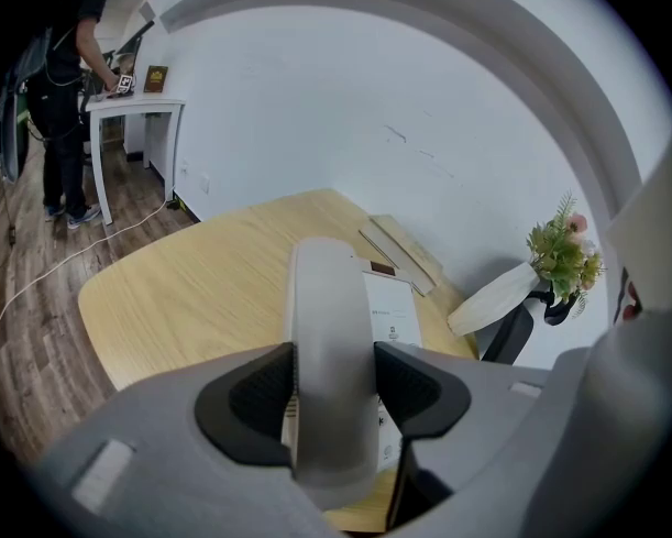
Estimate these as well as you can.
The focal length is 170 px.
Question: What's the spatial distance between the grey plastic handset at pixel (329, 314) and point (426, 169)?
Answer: roughly 20.2 inches

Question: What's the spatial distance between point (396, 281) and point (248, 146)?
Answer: roughly 31.1 inches

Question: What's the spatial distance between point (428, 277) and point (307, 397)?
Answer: roughly 13.5 inches

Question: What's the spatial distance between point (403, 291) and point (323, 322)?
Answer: roughly 5.3 inches

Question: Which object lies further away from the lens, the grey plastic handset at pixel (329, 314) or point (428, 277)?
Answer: Farther: point (428, 277)

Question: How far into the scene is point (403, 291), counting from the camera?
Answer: 7.5 inches or so.

